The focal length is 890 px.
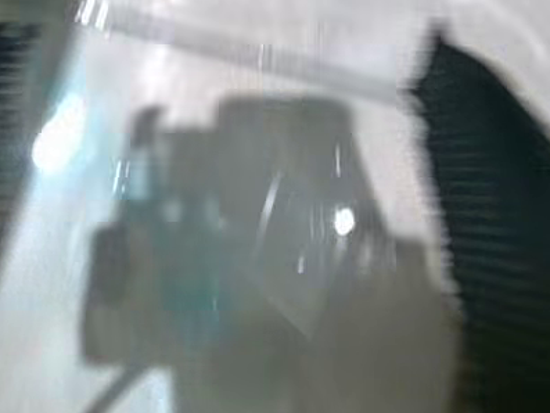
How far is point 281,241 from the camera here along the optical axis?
0.34m

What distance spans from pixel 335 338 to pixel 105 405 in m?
0.09

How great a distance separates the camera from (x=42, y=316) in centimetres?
32.7

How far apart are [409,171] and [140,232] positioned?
0.10 meters

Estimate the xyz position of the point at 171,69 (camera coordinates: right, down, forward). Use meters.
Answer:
(-0.040, -0.051, 0.331)

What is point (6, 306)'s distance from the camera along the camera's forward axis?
0.32 metres

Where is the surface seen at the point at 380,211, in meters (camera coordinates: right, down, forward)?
(0.038, 0.001, 0.346)

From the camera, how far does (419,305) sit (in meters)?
0.35

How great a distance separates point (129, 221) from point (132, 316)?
1.39 inches

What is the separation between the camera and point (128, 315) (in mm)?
332

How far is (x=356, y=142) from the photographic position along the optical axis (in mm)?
344

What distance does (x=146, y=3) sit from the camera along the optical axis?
1.078 feet

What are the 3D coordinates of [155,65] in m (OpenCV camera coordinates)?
(-0.045, -0.053, 0.330)

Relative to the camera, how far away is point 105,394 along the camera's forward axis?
1.090 ft

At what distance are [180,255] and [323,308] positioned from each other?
5.7cm

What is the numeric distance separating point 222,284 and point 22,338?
0.08 metres

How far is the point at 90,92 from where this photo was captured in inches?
12.85
